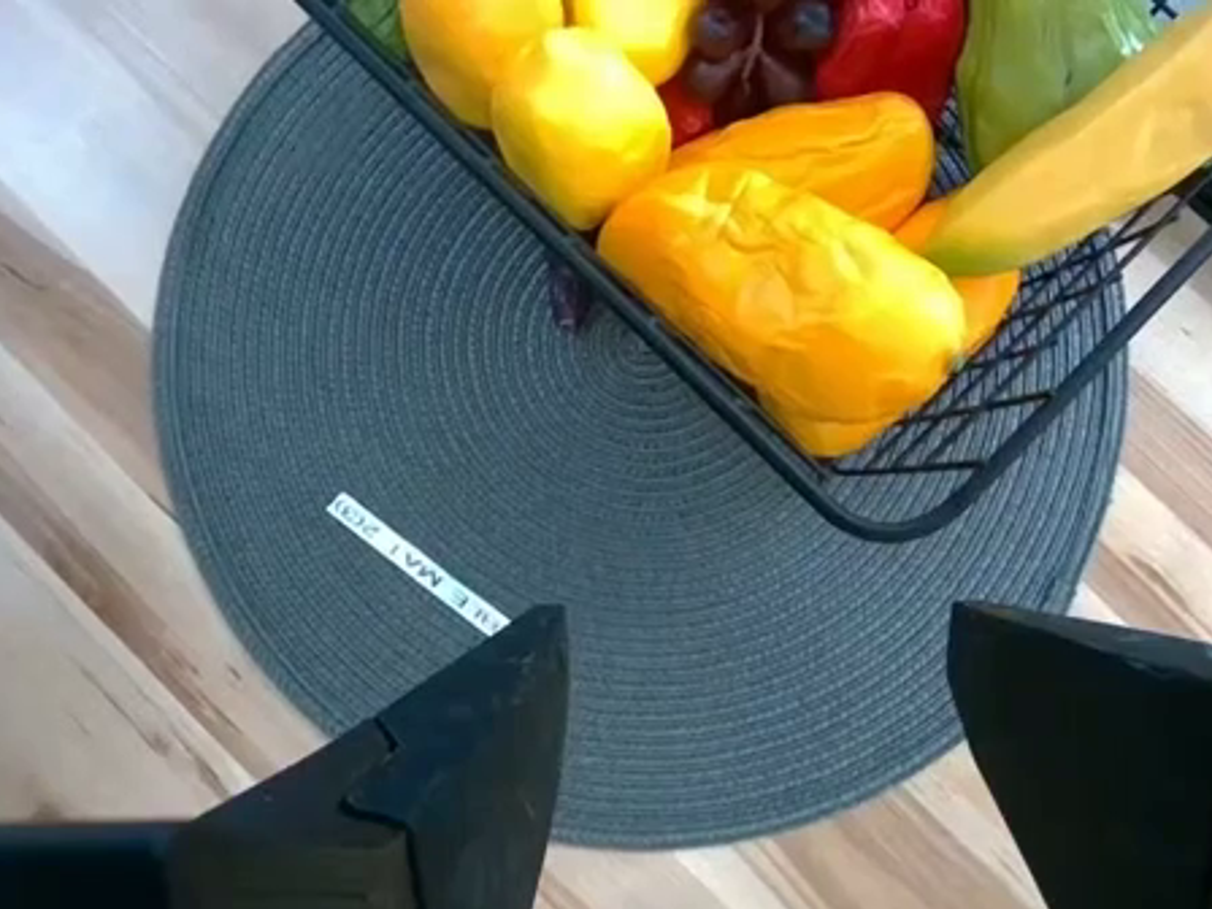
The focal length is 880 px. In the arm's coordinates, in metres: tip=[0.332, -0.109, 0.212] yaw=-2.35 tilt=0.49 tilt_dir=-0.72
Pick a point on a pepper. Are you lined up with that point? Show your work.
Pepper: pixel (877, 55)
Where the gripper would land: (729, 618)
Error right in the image: about 0.049 m
Error up in the image: about 0.184 m
Image right, in the arm's axes = (cos(yaw), sin(yaw)) = (cos(-2.35), sin(-2.35)) = (-0.703, -0.711)
Image up, in the arm's axes = (-sin(yaw), cos(yaw)) = (0.711, -0.703)
Move = error right * image right + error up * image up = 0.049 * (-0.703, -0.711) + 0.184 * (0.711, -0.703) = (0.096, -0.164) m
New position = tip + move = (0.332, -0.109) + (0.096, -0.164) = (0.428, -0.273) m
Distance to move = sqrt(0.096^2 + (-0.164)^2) = 0.190 m
Lined up (within 0.02 m)? 0.190 >= 0.02, so no
